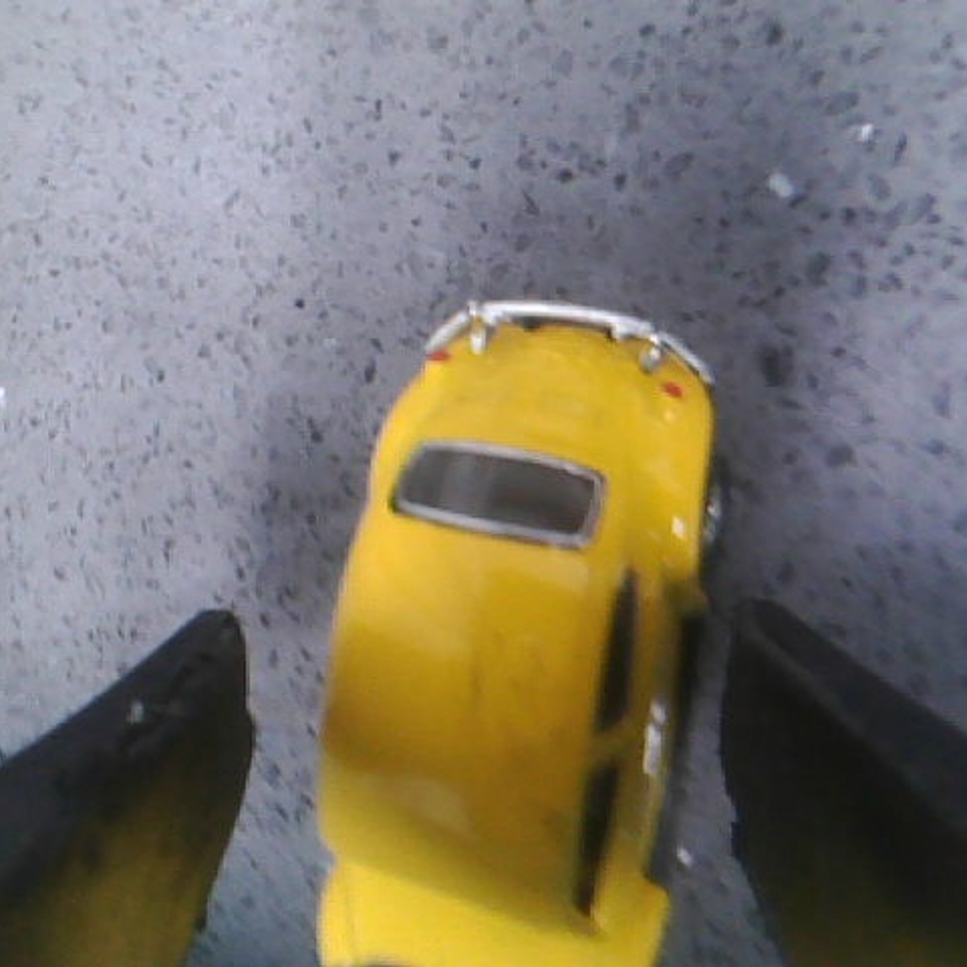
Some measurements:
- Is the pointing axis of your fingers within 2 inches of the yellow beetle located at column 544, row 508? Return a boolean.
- true
